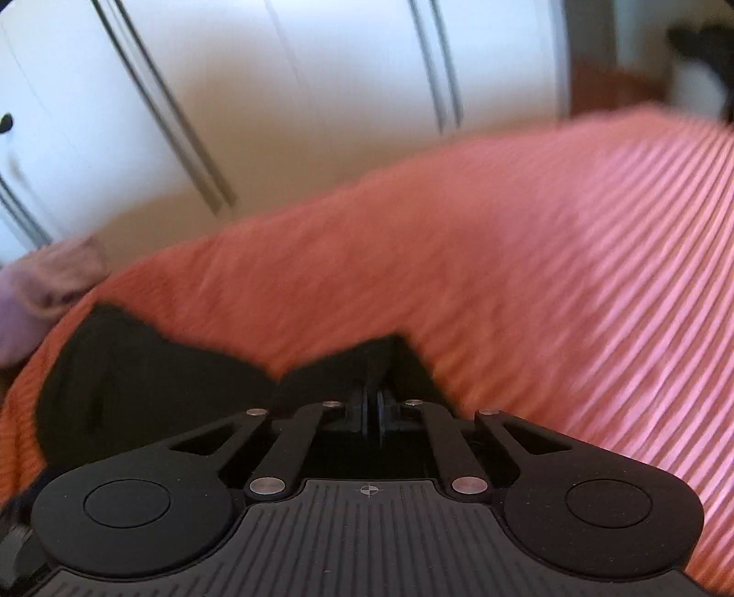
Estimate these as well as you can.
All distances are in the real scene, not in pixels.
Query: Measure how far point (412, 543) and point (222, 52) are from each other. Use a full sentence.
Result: The Euclidean distance from point (412, 543) to point (222, 52) measures 110.4 cm.
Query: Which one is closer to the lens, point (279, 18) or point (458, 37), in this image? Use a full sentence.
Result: Looking at point (279, 18) and point (458, 37), the camera sits closer to point (279, 18).
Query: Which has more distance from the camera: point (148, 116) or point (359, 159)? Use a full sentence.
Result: Looking at point (359, 159) and point (148, 116), the one further back is point (359, 159).
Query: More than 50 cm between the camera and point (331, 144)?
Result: Yes
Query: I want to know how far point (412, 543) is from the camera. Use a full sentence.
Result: From where the picture was taken, point (412, 543) is about 4.4 cm away.
